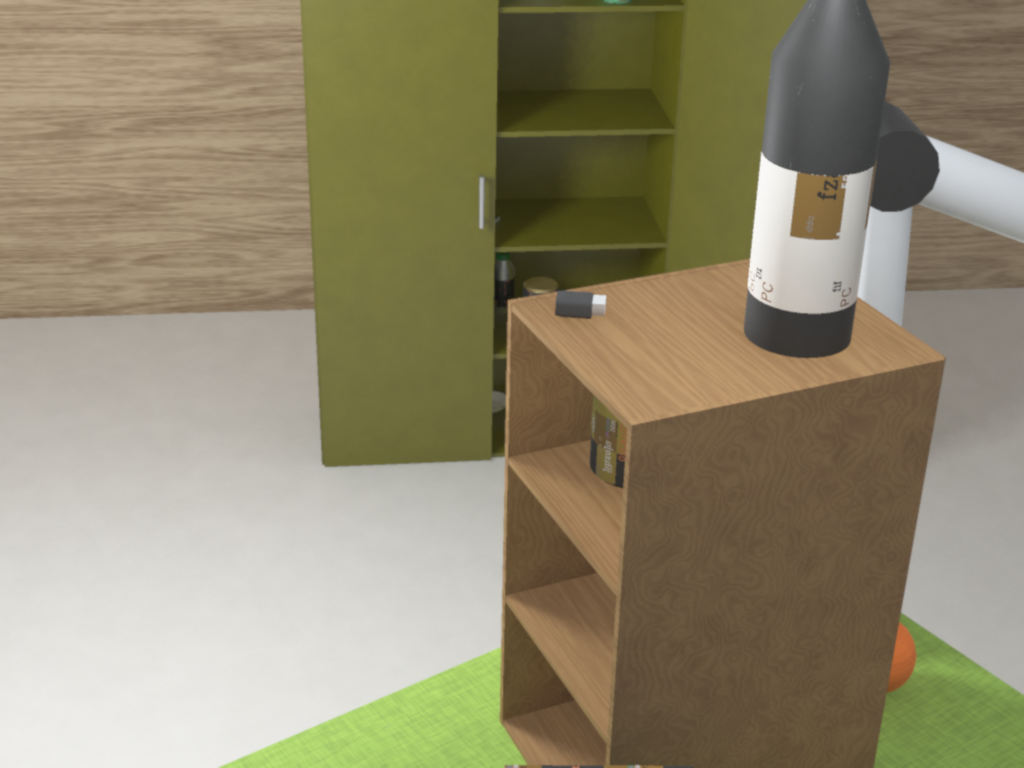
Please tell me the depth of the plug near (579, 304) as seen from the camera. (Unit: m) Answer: 1.27 meters
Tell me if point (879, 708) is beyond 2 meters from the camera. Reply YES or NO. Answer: NO
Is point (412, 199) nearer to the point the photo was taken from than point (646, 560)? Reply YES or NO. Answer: NO
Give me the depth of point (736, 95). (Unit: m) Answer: 2.83 meters
